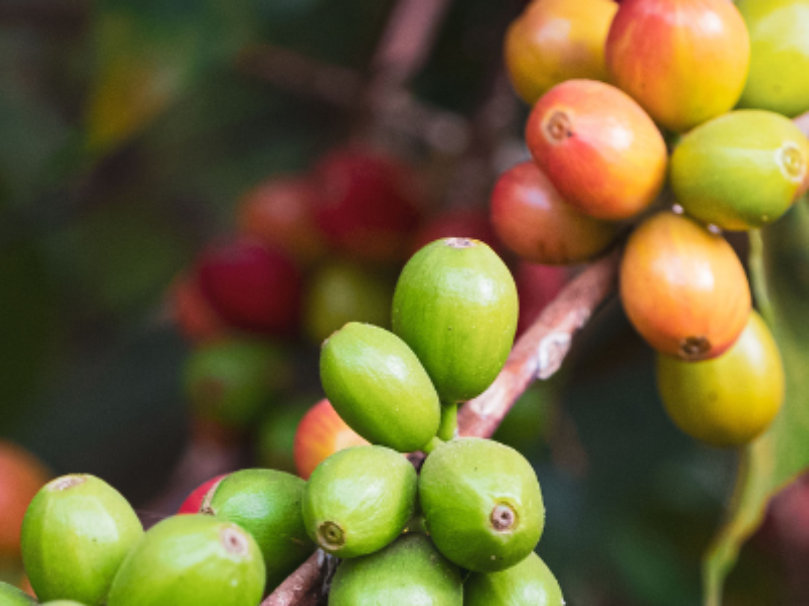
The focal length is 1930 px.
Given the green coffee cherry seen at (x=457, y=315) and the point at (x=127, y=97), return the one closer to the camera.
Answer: The green coffee cherry seen at (x=457, y=315)
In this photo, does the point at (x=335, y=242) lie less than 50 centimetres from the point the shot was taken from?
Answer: Yes
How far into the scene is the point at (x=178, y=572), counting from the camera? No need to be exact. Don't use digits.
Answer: Fifteen centimetres
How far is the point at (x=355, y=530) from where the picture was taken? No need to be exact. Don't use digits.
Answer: Sixteen centimetres
